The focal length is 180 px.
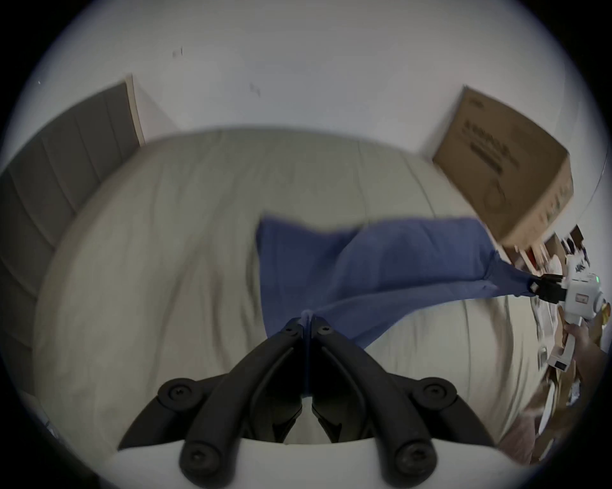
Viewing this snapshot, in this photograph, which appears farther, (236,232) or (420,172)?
(420,172)

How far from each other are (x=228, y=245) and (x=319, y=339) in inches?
9.06

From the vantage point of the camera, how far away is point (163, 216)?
28.5cm

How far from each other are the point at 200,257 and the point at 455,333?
43.7 cm

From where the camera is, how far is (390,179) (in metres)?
0.48

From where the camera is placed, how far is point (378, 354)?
195mm

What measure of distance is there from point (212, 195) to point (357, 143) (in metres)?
0.59

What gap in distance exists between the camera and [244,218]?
305 millimetres

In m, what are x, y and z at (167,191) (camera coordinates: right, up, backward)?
(-0.322, 0.126, -0.330)

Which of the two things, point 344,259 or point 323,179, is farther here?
point 323,179

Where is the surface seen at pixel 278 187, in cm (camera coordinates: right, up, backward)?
(-5.9, 12.5, -37.3)

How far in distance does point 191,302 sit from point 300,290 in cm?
15.1

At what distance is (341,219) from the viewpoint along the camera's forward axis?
1.104 ft

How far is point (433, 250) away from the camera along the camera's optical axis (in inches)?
12.41

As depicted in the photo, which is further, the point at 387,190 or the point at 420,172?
the point at 420,172

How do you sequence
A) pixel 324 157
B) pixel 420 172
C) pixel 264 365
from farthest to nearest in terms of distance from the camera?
pixel 420 172 > pixel 324 157 > pixel 264 365

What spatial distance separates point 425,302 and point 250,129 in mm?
775

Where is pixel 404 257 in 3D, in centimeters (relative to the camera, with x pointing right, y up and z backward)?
(17.5, -2.1, -29.1)

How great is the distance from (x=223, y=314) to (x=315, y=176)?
0.36 meters

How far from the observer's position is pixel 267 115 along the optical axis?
1.983 ft

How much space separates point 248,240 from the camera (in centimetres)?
27.7

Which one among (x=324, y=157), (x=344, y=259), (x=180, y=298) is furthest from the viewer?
(x=324, y=157)

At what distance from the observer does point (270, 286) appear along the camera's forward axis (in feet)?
0.78
